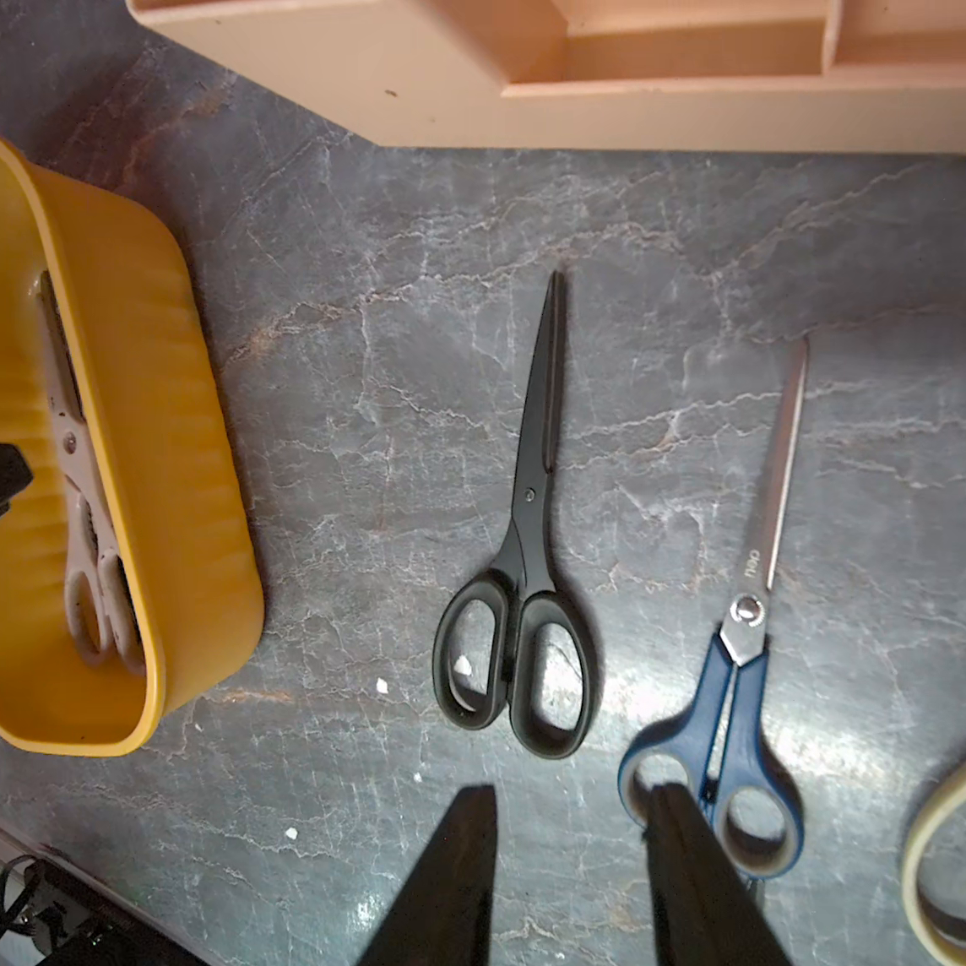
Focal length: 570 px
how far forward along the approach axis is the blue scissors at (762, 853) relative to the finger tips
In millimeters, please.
70 millimeters
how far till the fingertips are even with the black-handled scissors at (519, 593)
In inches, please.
4.9 inches
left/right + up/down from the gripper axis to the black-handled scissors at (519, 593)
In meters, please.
0.019 meters to the left; 0.045 meters down
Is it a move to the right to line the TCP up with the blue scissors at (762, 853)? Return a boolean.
true
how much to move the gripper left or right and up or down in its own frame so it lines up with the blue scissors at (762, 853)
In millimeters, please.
71 millimeters to the right; 112 millimeters down
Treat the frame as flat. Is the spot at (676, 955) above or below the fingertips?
below
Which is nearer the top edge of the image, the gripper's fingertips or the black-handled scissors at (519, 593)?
the black-handled scissors at (519, 593)
